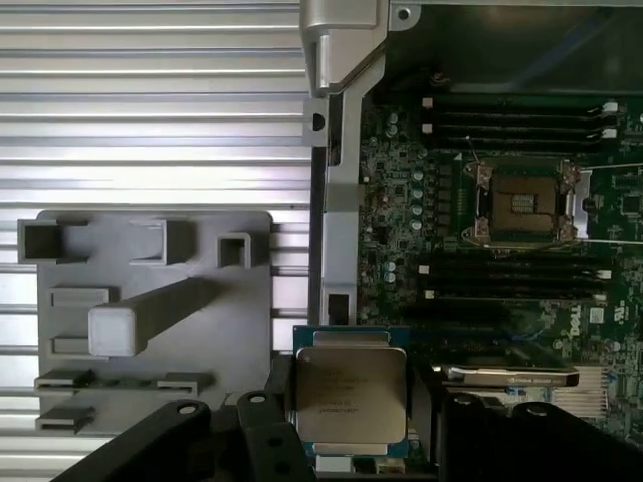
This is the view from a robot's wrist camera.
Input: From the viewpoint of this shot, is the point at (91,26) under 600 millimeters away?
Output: yes
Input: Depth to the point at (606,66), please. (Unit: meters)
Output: 0.277 meters
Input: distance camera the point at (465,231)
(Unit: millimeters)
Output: 338 millimeters
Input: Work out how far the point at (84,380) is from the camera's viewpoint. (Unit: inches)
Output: 13.9 inches
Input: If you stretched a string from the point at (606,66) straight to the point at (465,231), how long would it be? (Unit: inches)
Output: 6.0 inches
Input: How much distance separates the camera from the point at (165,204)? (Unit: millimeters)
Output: 363 millimeters
